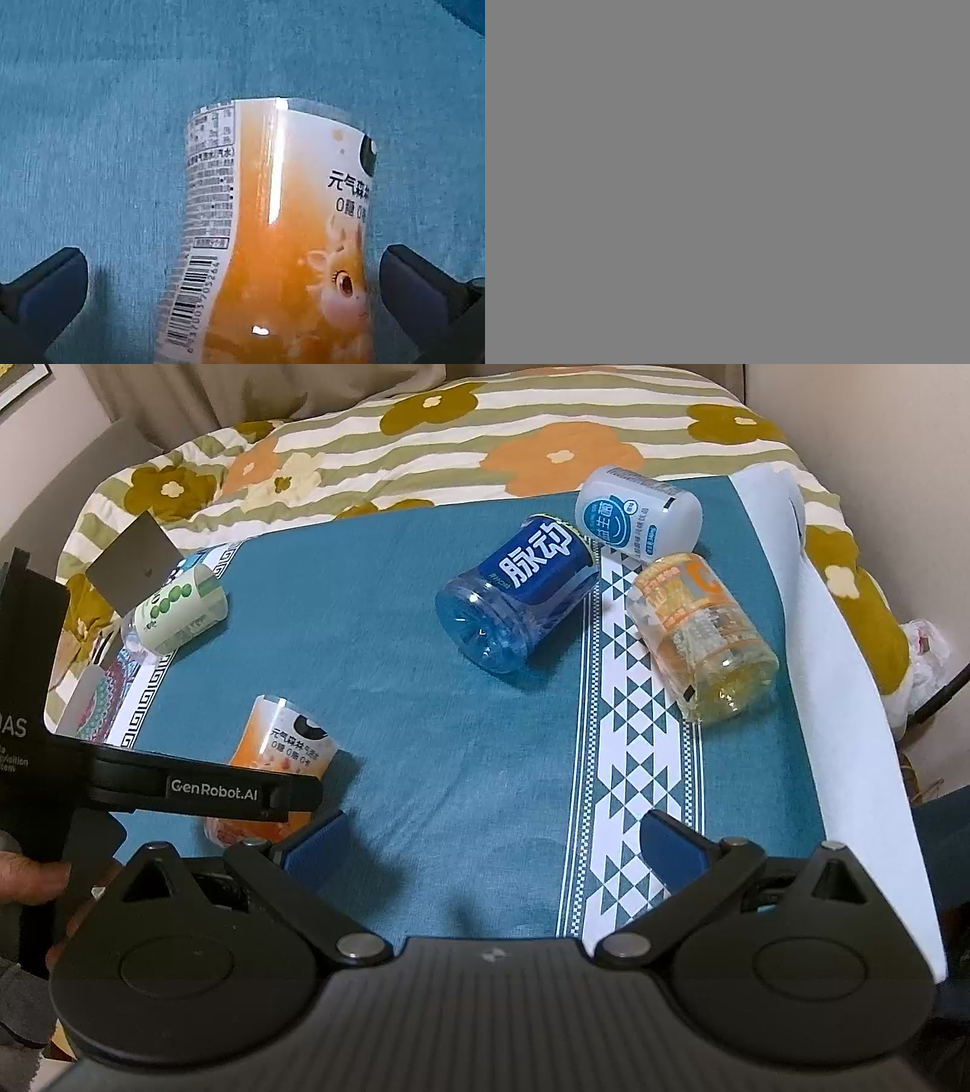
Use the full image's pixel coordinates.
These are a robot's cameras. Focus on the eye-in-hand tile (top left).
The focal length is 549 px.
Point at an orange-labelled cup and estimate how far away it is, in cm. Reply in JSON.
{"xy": [271, 253], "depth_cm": 12.9}
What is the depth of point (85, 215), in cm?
18.5
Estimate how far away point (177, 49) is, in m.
0.209
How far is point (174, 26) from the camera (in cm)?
21.2
